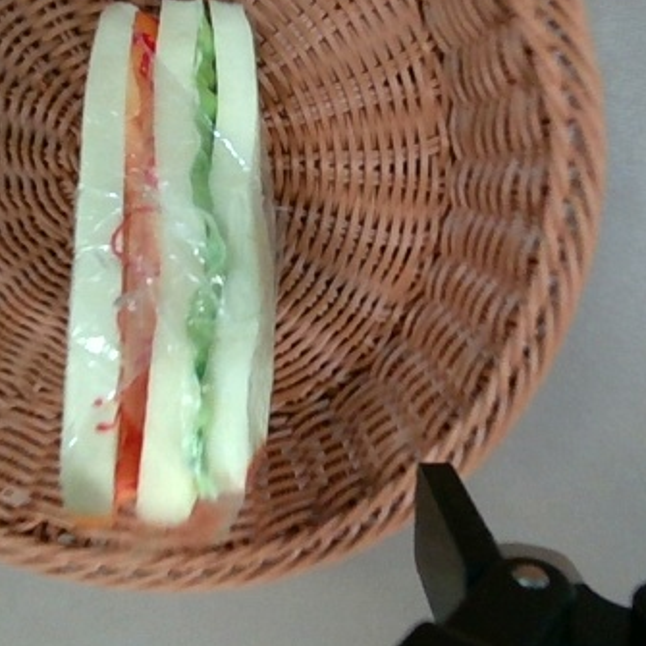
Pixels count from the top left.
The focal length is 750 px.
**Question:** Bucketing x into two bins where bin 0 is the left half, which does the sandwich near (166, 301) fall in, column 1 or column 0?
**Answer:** Column 0.

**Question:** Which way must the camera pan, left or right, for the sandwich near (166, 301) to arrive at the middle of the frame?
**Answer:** Left.

